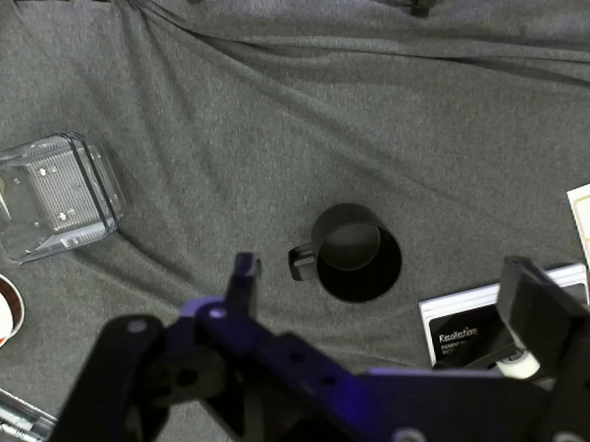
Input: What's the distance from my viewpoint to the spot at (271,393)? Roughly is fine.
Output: 9 cm.
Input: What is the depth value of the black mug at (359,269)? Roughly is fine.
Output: It's 50 cm away.
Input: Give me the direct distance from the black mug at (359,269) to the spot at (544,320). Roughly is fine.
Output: Around 37 cm.
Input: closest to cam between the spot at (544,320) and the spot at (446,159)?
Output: Closer: the spot at (544,320)
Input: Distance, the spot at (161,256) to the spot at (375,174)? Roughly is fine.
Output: Somewhere around 27 cm.
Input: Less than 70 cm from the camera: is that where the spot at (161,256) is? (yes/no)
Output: Yes.
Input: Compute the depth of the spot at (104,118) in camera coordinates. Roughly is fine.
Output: The depth is 49 cm.
